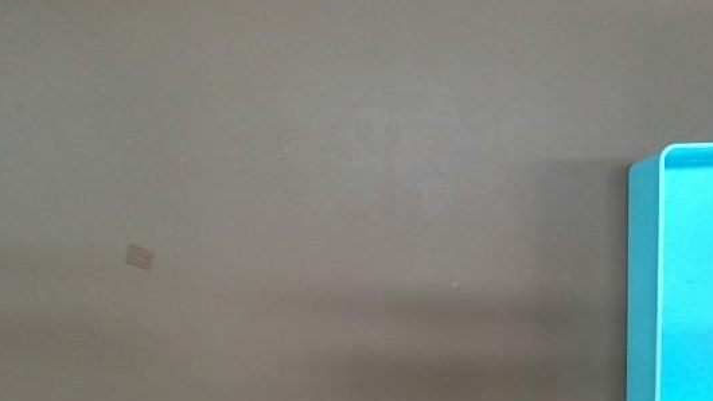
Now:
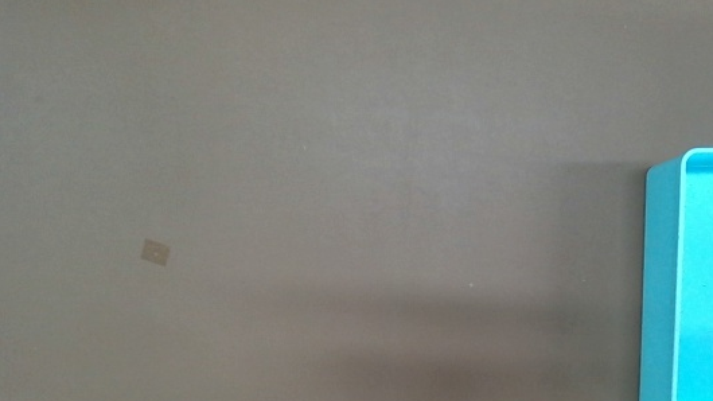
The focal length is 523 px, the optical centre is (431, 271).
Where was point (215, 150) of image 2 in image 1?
[197, 154]
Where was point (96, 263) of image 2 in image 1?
[81, 268]
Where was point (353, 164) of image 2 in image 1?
[334, 166]
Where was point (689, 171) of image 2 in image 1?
[669, 167]
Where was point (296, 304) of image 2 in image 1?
[281, 307]
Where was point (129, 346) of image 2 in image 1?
[116, 351]
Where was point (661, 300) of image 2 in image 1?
[644, 297]
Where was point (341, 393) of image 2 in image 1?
[327, 395]
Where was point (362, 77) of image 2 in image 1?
[342, 78]
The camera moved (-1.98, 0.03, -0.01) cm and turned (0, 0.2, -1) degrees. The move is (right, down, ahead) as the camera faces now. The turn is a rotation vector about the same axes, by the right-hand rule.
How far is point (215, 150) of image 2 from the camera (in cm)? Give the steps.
Same point in image 1: (197, 154)
Lens distortion: small
With the camera's turn undone = (197, 154) rotated by (0, -0.2, 1) degrees = (197, 150)
Disparity in x = 197 − 215 = -18 px
Pixels from centre = 197 − 431 = -234 px
Depth = (focal length × move right − pixels from centre × move ahead) ÷ disparity = (523 × (-1.98) − (-234) × (-0.01)) ÷ (-18) = (-1035.54 − 2.34) ÷ (-18) = -1037.88 ÷ (-18) = 57.7 cm
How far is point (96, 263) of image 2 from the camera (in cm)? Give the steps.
Same point in image 1: (81, 268)
Lens distortion: small
With the camera's turn undone = (81, 268) rotated by (0, -0.2, 1) degrees = (78, 262)
Disparity in x = 78 − 96 = -18 px
Pixels from centre = 78 − 431 = -353 px
Depth = (focal length × move right − pixels from centre × move ahead) ÷ disparity = (523 × (-1.98) − (-353) × (-0.01)) ÷ (-18) = (-1035.54 − 3.53) ÷ (-18) = -1039.07 ÷ (-18) = 57.7 cm
